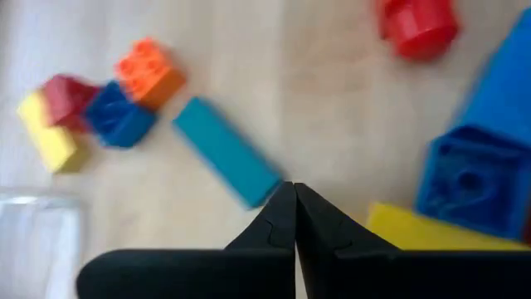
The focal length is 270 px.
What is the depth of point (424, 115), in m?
0.129
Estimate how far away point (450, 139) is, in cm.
10.4
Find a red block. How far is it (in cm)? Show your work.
Position in the image: (419, 26)
Endpoints: (379, 31), (458, 31)
Size in pixels = 458 - 379 = 79 px
Real size ≈ 3.5 cm
Depth = focal length × real size / size in pixels = 270 × 3.5 / 79 = 12.0 cm
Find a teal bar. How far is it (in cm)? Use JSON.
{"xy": [226, 151], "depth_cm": 14.7}
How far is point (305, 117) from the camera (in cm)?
14.8
